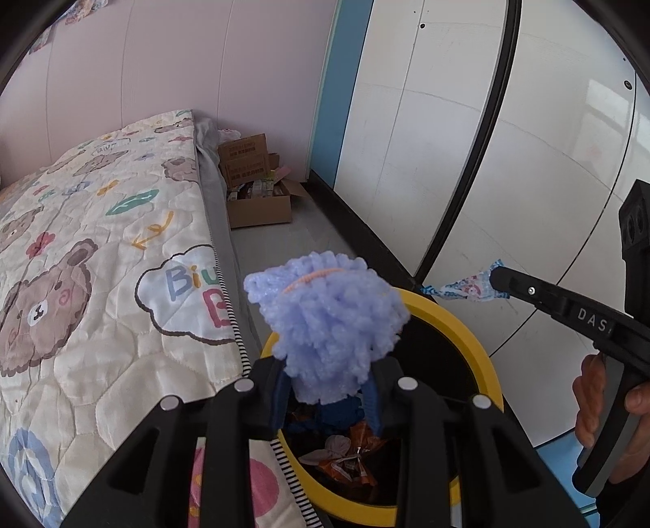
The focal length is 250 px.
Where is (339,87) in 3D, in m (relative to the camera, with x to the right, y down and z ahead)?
(0.078, -1.018, 1.060)

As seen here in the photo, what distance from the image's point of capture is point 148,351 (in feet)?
0.552

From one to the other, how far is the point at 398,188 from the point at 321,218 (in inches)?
26.92

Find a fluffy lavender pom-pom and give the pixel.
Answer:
(329,321)

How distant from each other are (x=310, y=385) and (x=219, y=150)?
1.311 m

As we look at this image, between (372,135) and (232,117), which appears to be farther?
(232,117)

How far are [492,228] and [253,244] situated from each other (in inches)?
41.20

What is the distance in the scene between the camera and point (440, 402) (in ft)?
0.222

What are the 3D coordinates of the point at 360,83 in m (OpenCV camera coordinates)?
(0.166, -0.911, 0.910)

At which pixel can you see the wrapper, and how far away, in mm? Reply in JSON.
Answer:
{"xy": [467, 286], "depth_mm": 174}

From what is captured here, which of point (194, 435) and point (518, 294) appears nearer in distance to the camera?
point (194, 435)

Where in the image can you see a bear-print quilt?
(102, 252)

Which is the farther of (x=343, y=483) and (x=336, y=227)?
(x=336, y=227)

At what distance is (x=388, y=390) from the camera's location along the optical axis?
7.8 cm

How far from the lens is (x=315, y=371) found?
0.260 ft

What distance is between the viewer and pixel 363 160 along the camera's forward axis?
1.045 m

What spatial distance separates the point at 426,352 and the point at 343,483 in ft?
0.754

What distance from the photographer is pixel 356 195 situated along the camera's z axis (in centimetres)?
116.4

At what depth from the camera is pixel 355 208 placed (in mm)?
1192

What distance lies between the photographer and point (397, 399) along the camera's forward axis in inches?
2.89
